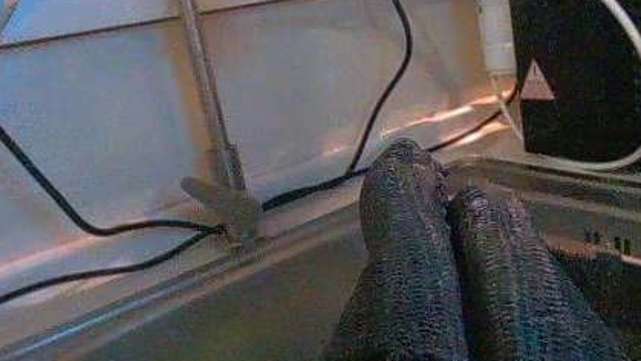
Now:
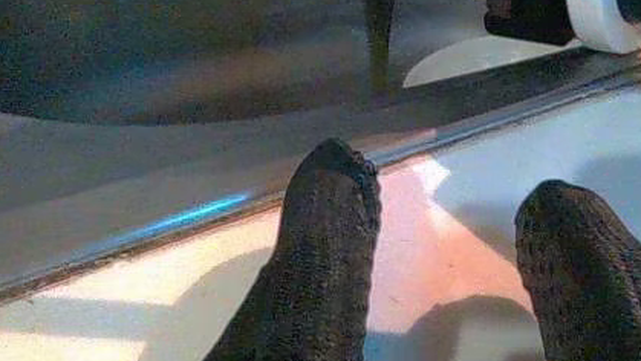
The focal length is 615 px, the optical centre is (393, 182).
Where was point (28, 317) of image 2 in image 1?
out of view
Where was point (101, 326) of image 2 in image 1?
out of view
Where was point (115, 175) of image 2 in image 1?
out of view
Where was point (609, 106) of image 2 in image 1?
out of view
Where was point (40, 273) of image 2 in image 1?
out of view
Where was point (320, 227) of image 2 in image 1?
on the gripper
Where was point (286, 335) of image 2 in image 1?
on the gripper
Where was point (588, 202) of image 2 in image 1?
on the gripper
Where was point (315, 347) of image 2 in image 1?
on the gripper
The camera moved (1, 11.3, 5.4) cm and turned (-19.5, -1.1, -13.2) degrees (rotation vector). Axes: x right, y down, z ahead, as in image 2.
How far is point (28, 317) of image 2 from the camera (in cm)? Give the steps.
Same point in image 1: out of view, so can't triangulate
Depth ≈ 10.4 cm
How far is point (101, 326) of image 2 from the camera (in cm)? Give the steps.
Same point in image 1: out of view, so can't triangulate
Depth ≈ 10.4 cm
